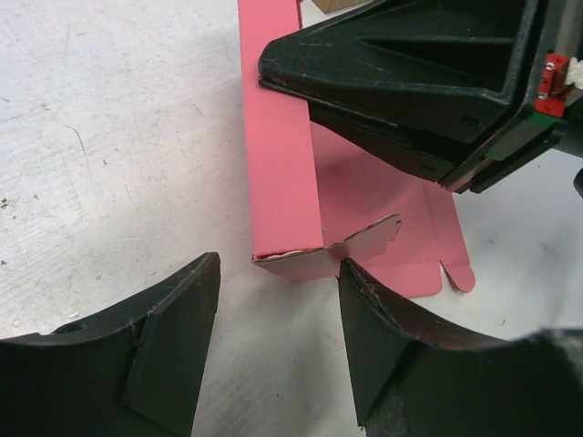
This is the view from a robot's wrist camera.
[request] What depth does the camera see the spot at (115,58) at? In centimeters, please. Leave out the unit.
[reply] 21.4
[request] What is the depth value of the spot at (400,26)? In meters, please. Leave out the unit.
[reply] 0.120
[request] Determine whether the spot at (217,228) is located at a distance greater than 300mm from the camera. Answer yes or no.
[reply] No.
